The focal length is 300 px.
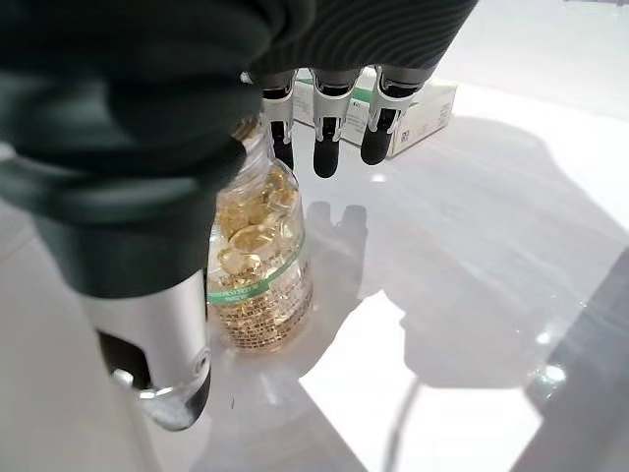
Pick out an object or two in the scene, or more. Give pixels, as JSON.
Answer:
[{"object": "bottle", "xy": [257, 266]}]

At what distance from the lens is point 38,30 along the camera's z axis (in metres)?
0.04

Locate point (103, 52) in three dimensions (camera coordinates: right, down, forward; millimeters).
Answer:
(-28, -25, 41)

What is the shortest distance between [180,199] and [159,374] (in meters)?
0.04

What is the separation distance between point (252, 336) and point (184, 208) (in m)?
0.09

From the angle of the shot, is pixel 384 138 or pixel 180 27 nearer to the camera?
pixel 180 27

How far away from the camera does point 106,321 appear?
6.2cm

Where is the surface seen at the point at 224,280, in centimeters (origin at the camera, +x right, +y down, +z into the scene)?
(-3.0, 1.5, 10.6)

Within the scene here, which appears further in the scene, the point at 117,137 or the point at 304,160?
the point at 304,160

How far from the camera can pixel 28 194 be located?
0.158 feet

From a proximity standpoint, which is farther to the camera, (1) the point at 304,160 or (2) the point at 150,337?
(1) the point at 304,160

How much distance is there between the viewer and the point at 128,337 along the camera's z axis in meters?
0.07

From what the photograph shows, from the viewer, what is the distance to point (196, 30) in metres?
0.04

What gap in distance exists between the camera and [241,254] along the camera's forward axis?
0.10 m

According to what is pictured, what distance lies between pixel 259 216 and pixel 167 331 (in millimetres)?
46

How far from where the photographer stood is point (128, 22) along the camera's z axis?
40 mm

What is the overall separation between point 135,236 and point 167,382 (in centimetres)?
4.0

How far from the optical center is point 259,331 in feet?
0.41
